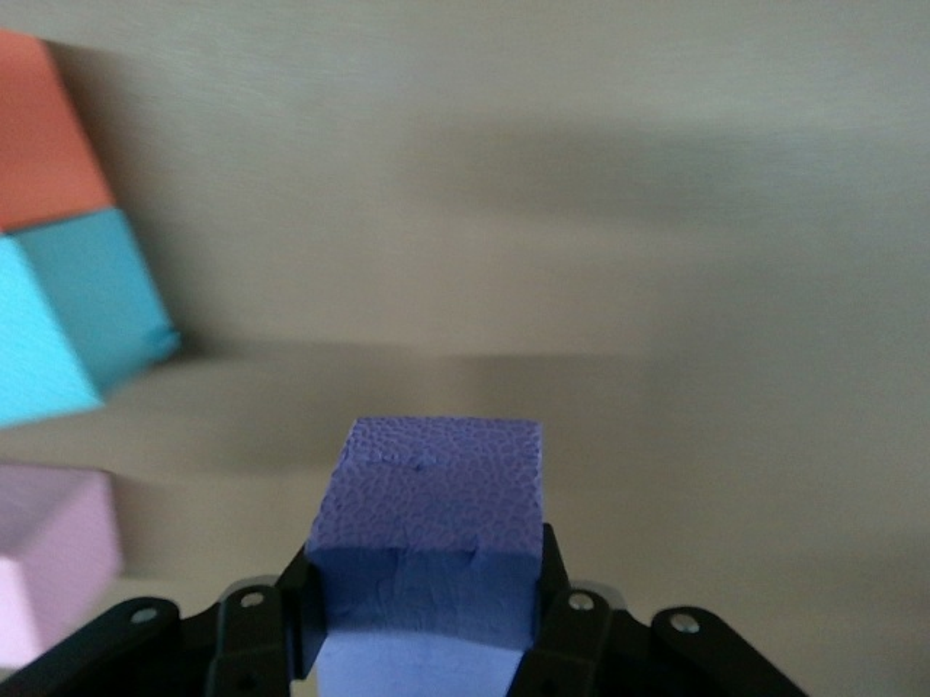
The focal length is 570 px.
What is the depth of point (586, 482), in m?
0.280
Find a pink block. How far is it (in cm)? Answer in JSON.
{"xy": [60, 540], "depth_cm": 23.7}
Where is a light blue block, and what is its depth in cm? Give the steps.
Position in the image: (85, 323)
Edge pixels: (50, 224), (95, 406)
Span in the image = √((95 - 50)² + (406 - 224)²) = 187 px
Actual span ≈ 6.1 cm
Distance from the camera = focal length × actual span / span in the image = 570 × 6.1 / 187 = 18.6 cm
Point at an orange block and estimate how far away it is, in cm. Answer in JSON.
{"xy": [53, 180], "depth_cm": 18.9}
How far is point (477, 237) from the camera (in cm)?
23.1
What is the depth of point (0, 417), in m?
0.187
